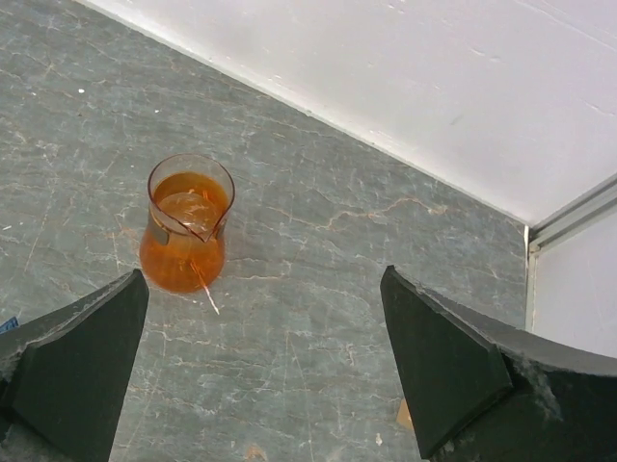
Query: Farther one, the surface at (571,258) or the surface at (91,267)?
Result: the surface at (571,258)
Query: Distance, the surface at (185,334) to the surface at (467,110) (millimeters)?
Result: 449 mm
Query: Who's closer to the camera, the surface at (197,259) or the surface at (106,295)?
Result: the surface at (106,295)
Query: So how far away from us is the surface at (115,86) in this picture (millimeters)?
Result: 529 mm
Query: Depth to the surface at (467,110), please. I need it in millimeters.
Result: 565 mm
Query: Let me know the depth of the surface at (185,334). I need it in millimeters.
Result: 402 mm
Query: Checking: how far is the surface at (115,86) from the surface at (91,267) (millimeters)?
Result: 265 mm
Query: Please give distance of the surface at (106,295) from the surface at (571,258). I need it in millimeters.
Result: 623 mm
